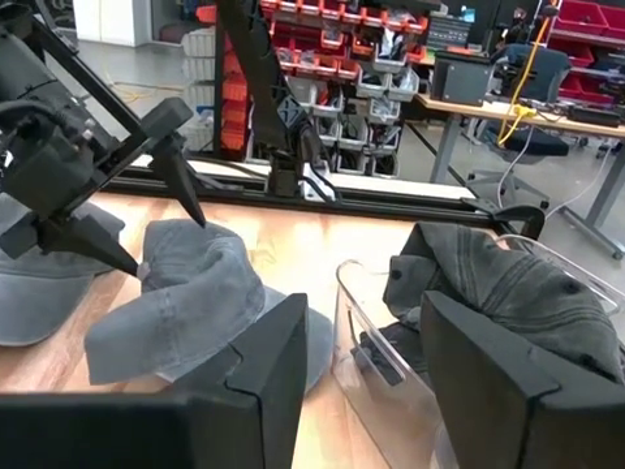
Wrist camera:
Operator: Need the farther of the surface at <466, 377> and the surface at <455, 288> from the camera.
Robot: the surface at <455, 288>
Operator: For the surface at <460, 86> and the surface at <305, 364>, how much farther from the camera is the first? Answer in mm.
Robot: ~1978 mm
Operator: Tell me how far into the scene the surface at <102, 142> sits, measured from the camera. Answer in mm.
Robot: ~319 mm
